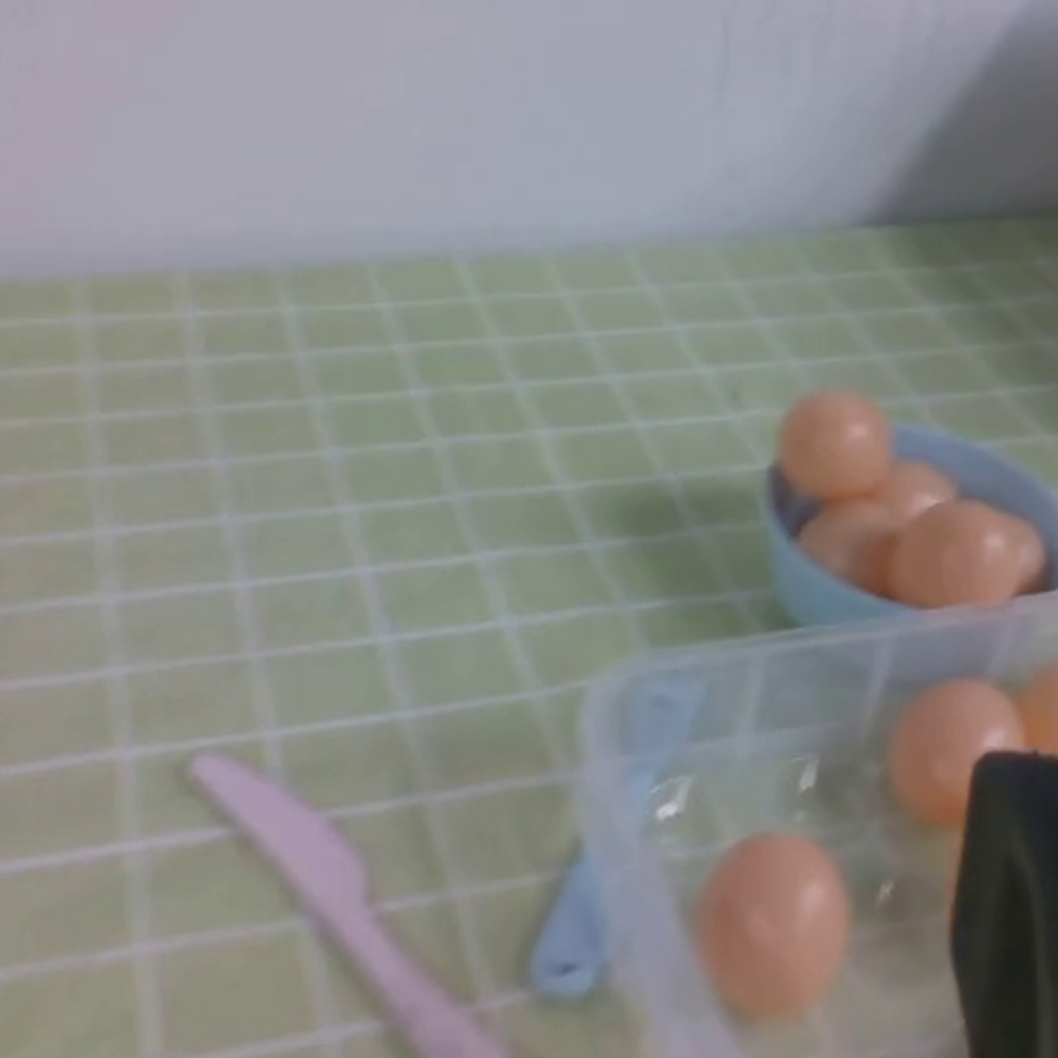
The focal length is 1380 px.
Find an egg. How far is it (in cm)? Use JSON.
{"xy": [770, 918], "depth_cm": 40.3}
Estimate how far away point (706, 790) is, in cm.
48.6
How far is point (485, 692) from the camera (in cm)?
52.5
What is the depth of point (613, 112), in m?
0.77
